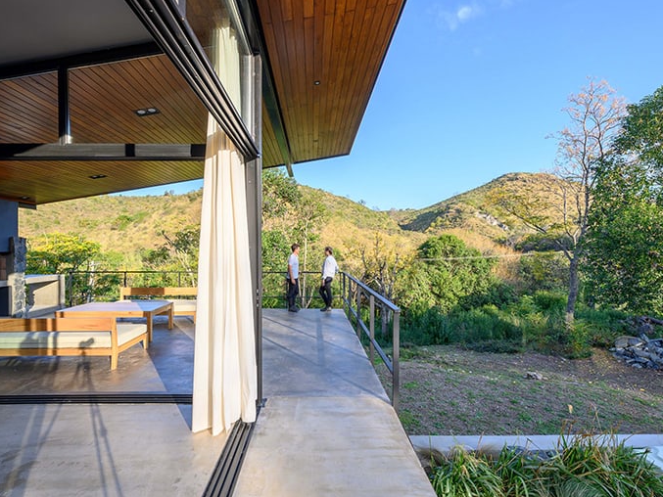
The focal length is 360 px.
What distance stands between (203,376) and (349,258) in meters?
10.2

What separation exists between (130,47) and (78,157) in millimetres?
1158

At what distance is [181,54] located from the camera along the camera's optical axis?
3.36ft

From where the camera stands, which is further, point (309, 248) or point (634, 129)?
point (309, 248)

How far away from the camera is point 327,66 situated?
3.52 metres

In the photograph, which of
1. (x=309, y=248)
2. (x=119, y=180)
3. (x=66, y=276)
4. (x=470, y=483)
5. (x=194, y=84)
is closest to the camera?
(x=194, y=84)

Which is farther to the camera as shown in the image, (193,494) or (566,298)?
(566,298)

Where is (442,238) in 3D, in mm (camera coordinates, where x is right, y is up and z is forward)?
(4262, 395, 14098)

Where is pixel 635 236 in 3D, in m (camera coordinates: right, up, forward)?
(5.28, 0.21, 6.48)

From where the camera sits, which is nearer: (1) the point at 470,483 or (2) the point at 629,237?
(1) the point at 470,483

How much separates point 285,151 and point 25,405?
480 cm

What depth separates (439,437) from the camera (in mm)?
2909

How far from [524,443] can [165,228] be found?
43.1 feet

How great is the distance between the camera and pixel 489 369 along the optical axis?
7495mm

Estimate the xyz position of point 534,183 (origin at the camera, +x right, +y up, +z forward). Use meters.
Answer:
(6.84, 2.20, 12.45)

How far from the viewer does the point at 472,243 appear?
53.5 ft

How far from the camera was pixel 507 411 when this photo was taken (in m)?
4.96

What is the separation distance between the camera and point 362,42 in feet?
10.3

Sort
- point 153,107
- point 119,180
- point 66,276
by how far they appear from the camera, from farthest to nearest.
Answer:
point 66,276
point 119,180
point 153,107

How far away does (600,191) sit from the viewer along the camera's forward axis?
7.75 meters

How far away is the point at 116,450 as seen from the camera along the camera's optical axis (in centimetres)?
204

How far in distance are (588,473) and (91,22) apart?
452cm

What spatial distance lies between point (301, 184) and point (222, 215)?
10.4 m
